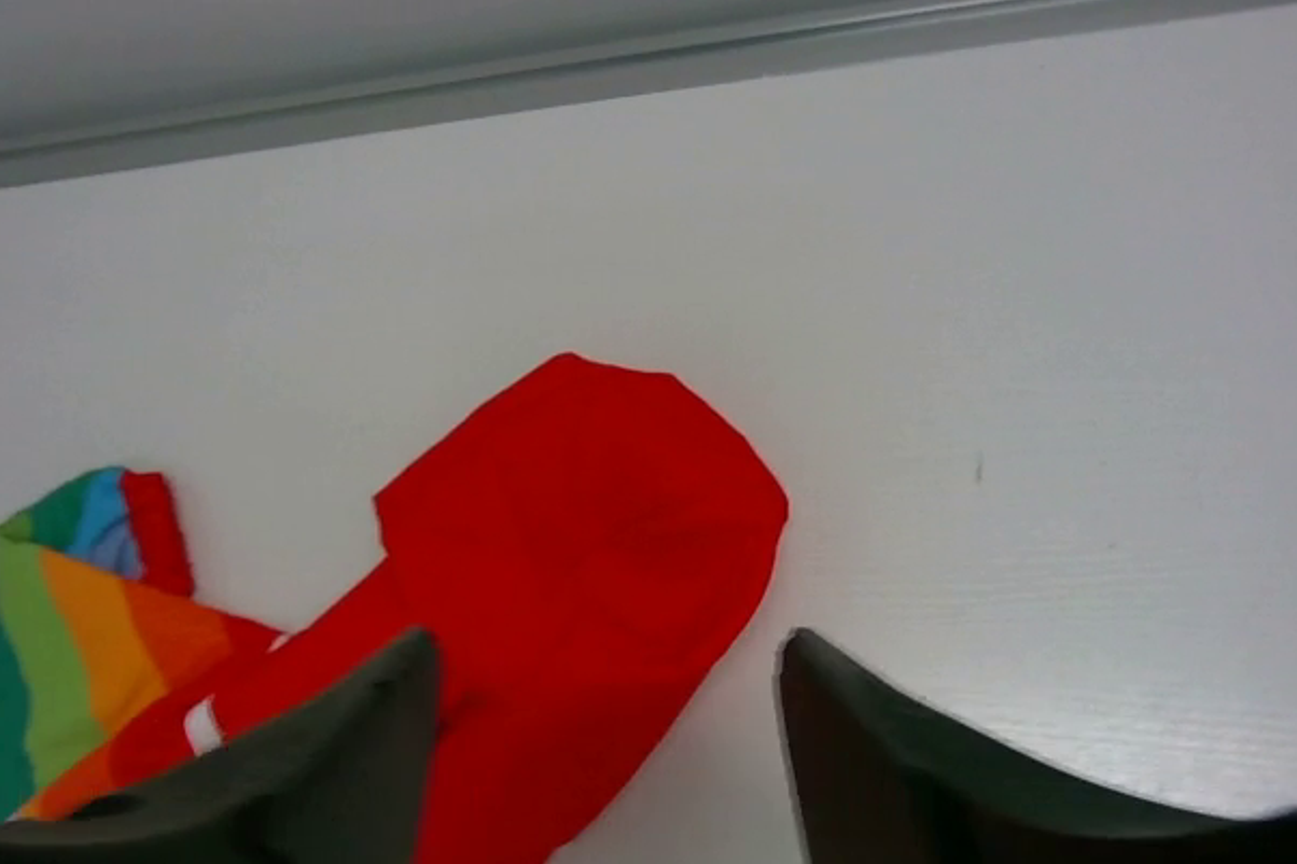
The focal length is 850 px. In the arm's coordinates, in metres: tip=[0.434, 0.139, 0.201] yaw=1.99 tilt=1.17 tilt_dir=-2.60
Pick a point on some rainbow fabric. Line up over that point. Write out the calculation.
Rainbow fabric: pixel (98, 630)
Going straight down, the gripper lands at: (755, 729)
Error right in the image ≈ -0.313 m
Error up in the image ≈ 0.052 m
Image right, in the arm's axes = (cos(yaw), sin(yaw)) = (cos(1.99), sin(1.99)) = (-0.407, 0.913)
Image up, in the arm's axes = (-sin(yaw), cos(yaw)) = (-0.913, -0.407)
Move = error right × image right + error up × image up = -0.313 × (-0.407, 0.913) + 0.052 × (-0.913, -0.407) = (0.080, -0.307) m
Target = tip + move = (0.434, 0.139) + (0.080, -0.307) = (0.514, -0.168) m
Distance to move = √(0.080² + (-0.307)²) = 0.317 m
Lined up already (within 0.02 m)? 0.317 ≥ 0.02, so no
